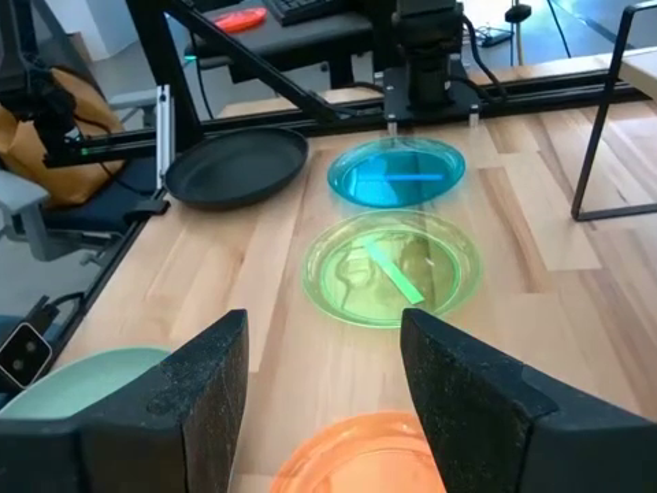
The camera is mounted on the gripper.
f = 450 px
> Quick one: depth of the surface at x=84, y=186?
Estimated at 1168 mm.
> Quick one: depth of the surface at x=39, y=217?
Estimated at 1102 mm.
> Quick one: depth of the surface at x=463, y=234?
Estimated at 437 mm.
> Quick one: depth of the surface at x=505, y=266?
Estimated at 397 mm.
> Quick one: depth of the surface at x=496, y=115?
Estimated at 616 mm.
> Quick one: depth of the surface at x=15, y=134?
Estimated at 1060 mm.
